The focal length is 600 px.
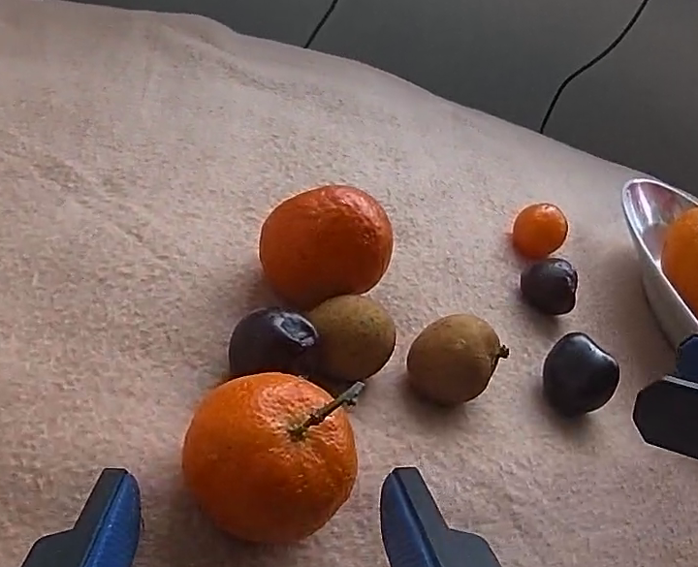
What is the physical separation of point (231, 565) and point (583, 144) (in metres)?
0.553

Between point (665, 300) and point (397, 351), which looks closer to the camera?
point (397, 351)

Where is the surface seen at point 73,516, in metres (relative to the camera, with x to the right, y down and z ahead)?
(-0.057, 0.049, 0.108)

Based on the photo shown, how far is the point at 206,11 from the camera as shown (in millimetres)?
438

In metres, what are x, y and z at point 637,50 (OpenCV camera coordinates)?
(0.283, -0.225, 0.497)

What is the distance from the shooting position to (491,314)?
0.725ft

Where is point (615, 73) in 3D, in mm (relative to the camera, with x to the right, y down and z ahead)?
(261, -203, 510)

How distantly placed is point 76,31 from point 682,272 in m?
0.325

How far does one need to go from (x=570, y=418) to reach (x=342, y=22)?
376mm

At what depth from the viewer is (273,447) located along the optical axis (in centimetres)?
11.0

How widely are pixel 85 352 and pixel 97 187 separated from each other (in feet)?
0.239

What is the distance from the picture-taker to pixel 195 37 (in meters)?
0.297

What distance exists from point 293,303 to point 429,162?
134mm

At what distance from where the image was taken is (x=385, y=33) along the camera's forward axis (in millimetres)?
466

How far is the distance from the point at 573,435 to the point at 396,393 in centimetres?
6.7

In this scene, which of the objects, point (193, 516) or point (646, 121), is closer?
point (193, 516)

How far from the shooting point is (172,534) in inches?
4.54

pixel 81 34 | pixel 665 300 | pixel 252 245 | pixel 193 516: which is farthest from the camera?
pixel 81 34

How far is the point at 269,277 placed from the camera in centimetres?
17.8

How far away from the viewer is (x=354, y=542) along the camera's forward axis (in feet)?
0.431

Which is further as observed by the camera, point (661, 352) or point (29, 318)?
point (661, 352)

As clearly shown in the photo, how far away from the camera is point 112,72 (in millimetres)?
246

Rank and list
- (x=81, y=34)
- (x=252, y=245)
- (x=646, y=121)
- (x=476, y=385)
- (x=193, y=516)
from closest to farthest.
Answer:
(x=193, y=516)
(x=476, y=385)
(x=252, y=245)
(x=81, y=34)
(x=646, y=121)
